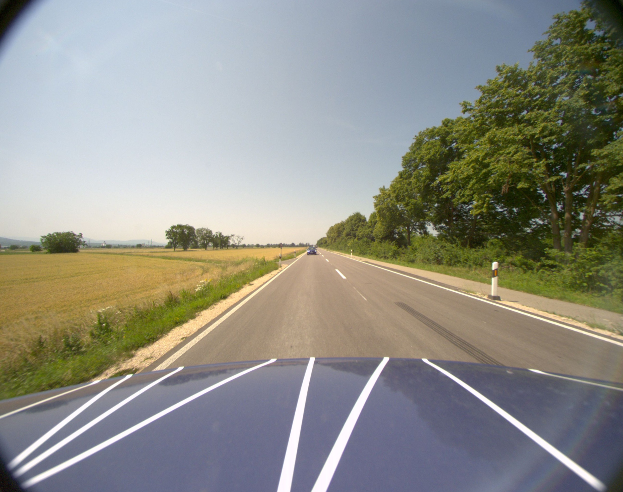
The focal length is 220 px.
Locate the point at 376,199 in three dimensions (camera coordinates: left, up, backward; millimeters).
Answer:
(-10328, 7806, -35295)

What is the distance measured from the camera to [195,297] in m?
8.07

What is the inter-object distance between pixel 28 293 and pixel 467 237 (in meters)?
31.7

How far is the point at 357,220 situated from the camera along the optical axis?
68.7 m

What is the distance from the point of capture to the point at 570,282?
8.87m

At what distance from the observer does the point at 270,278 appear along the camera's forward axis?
40.1ft

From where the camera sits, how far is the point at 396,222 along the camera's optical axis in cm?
3215

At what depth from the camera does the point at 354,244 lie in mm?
51796

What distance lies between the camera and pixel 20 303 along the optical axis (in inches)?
372

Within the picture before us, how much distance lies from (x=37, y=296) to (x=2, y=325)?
6073 millimetres

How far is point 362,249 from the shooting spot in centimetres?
4075

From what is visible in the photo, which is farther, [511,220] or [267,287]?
[511,220]

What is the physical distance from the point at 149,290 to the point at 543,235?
25.7m

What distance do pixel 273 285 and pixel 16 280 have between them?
820 inches

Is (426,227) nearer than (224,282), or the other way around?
(224,282)

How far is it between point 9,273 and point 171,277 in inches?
701

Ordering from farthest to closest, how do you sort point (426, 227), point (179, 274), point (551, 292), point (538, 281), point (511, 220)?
point (426, 227) → point (511, 220) → point (179, 274) → point (538, 281) → point (551, 292)

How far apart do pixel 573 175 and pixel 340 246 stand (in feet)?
206

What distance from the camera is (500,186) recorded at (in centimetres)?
1246

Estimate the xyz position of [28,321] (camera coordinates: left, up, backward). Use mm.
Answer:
(9101, -2329, -7007)

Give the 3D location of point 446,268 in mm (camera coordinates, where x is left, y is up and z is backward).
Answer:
(-9289, -1368, -15171)

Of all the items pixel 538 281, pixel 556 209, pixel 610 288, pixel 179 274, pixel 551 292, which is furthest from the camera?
pixel 179 274

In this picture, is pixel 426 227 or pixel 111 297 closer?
pixel 111 297
